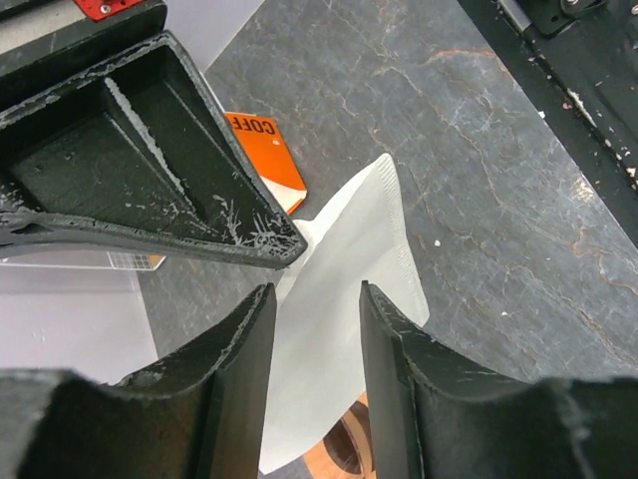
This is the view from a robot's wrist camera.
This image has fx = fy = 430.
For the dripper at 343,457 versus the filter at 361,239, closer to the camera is the filter.
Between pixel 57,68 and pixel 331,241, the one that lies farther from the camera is pixel 331,241.
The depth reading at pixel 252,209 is 6 inches.
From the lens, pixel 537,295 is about 16 inches away.
